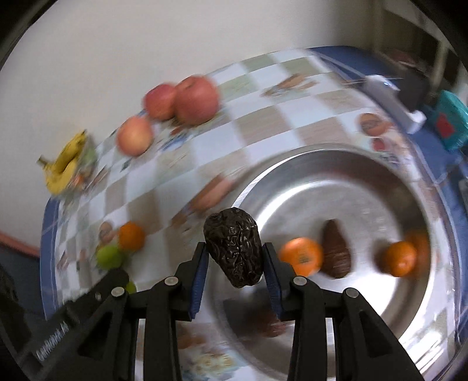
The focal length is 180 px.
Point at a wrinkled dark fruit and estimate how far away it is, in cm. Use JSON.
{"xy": [230, 230], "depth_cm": 10.6}
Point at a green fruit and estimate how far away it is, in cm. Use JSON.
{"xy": [109, 257], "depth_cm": 19.8}
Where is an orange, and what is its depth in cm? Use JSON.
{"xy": [303, 251], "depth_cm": 13.5}
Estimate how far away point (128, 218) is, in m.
0.240
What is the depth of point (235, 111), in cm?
25.1
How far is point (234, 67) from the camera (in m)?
0.295
